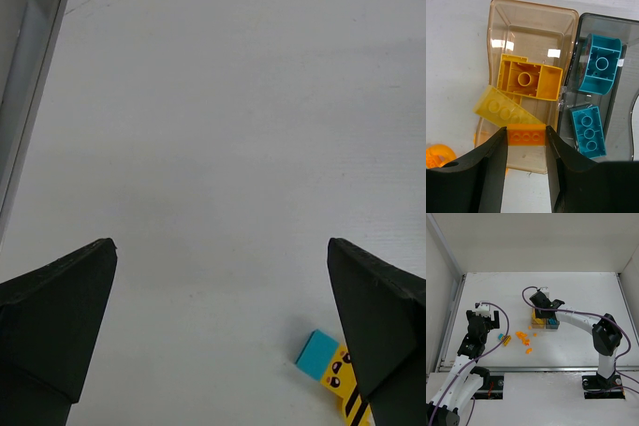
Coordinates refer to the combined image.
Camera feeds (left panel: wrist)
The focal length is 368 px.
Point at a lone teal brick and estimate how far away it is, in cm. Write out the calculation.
Position in the image: (316, 353)
Endpoints: (306, 373), (327, 335)
Size in pixels = √((327 − 306)² + (373 − 335)²) = 43 px
True size ≈ 3.1 cm
Distance from the camera = focal length × true size / size in pixels = 368 × 3.1 / 43 = 26.5 cm
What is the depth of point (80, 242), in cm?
35.5
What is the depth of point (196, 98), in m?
0.398
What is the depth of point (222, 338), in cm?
30.6
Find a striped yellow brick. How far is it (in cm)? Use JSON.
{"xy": [345, 389], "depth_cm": 25.4}
